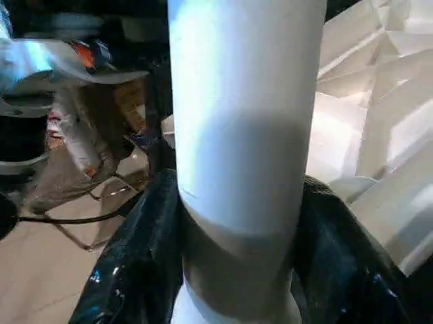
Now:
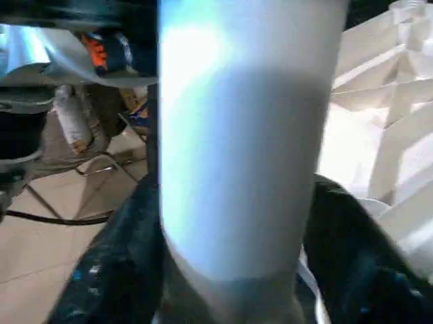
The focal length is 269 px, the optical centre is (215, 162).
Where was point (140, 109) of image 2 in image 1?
[145, 129]
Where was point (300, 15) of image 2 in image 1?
out of view
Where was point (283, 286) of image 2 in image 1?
on the gripper
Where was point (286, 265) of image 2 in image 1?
on the gripper
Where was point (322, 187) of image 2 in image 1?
on the gripper
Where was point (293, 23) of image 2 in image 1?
out of view
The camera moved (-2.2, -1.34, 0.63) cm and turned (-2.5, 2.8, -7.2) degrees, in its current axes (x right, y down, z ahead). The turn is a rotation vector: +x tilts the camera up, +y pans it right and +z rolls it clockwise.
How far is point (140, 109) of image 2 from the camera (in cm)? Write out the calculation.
In image 1: (145, 129)
Lens distortion: small
With the camera's turn undone = (145, 129) rotated by (2.5, -2.8, 7.2) degrees = (136, 107)
Shift in x = 136 − 140 = -4 px, too small to triangulate
Estimated depth ≈ 136.3 cm
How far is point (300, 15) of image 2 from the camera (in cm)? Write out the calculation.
In image 1: out of view, so can't triangulate
Estimated depth ≈ 4.8 cm
